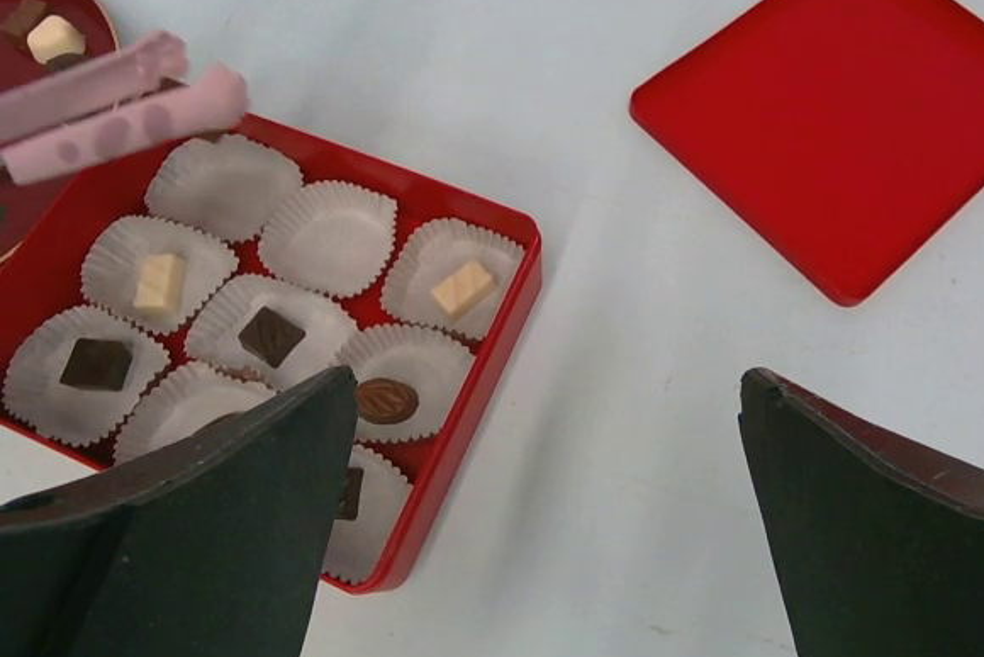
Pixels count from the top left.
Quick one, camera's view: which side of the red square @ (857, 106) is closer to the gripper, right or left? left
Which way should the camera pan to push the red square out of the frame as quickly as possible: left or right? left
